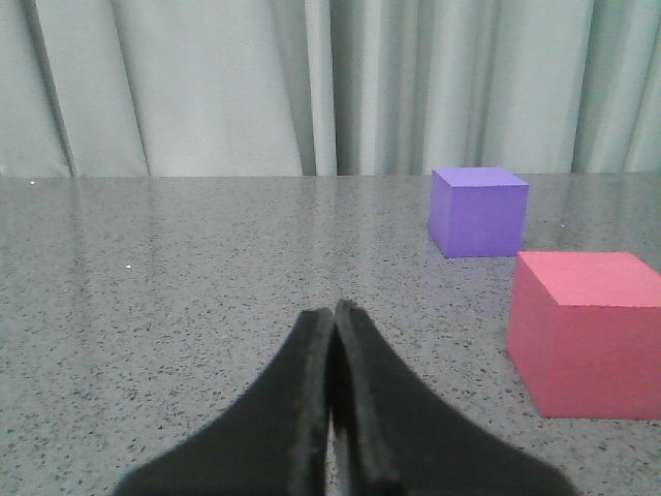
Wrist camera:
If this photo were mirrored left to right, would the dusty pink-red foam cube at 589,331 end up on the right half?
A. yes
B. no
B
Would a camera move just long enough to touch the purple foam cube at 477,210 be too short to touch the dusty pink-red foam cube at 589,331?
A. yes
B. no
B
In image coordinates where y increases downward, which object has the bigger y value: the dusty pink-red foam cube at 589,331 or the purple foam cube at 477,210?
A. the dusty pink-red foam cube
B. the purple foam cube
A
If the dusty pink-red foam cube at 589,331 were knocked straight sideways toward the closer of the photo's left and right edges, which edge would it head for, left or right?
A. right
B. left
A
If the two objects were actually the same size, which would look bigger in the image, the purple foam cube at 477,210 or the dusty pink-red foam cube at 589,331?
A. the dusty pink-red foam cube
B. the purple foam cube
A
